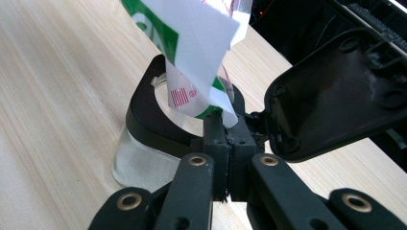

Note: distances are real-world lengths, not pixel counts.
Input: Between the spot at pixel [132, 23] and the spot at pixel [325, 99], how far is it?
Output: 27.8 centimetres
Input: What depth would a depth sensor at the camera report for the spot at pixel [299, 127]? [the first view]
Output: 12.0 centimetres
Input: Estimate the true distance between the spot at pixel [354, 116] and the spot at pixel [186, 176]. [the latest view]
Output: 8.4 centimetres
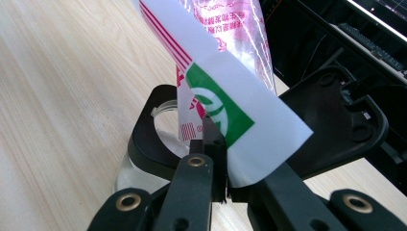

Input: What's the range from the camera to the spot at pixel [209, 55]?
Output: 8.3 centimetres
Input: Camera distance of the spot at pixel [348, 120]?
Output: 11.0 centimetres
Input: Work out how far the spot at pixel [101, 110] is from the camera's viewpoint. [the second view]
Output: 21.9 centimetres
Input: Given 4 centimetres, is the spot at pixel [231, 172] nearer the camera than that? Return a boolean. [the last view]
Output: false
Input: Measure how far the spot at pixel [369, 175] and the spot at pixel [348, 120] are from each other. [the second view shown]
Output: 42.2 centimetres
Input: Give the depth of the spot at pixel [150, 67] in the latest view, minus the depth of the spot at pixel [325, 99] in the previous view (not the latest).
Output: 19.4 centimetres
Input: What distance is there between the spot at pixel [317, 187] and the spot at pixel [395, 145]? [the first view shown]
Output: 130.7 centimetres
